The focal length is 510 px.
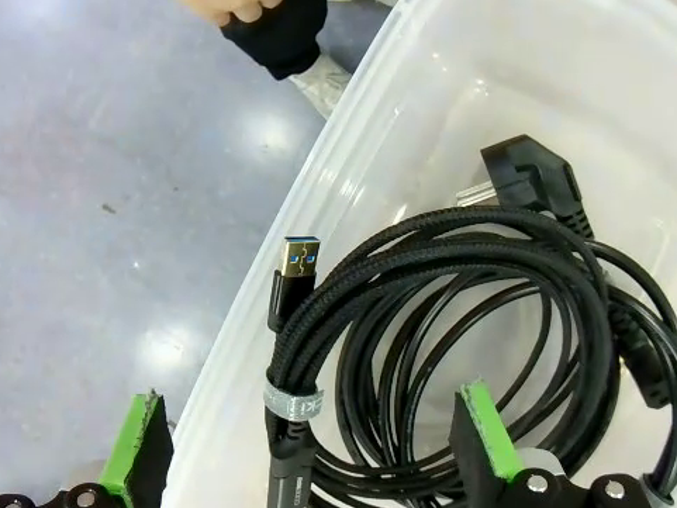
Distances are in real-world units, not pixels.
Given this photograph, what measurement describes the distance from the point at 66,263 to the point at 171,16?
75.3 cm

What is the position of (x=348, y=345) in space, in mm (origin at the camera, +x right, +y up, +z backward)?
(5, -44, -245)

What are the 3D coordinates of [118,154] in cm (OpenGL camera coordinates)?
(-58.5, 27.3, -126.6)

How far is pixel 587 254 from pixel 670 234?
0.10 meters

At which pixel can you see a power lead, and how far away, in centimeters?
[525,179], 21.3 centimeters

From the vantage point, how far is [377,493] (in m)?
0.23

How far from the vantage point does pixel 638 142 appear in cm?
22.7

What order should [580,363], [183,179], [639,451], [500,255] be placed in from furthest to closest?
[183,179] > [639,451] > [580,363] > [500,255]

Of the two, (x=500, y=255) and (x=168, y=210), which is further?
(x=168, y=210)

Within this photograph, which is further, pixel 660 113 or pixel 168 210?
pixel 168 210

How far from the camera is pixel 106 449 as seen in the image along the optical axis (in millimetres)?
1353

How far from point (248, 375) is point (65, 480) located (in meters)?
1.63

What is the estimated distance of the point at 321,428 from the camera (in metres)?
0.27

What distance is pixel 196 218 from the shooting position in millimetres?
1237

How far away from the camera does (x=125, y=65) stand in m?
1.24

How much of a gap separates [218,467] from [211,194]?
105.6 centimetres

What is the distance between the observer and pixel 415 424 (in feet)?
0.87

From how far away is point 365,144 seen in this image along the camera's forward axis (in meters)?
0.18
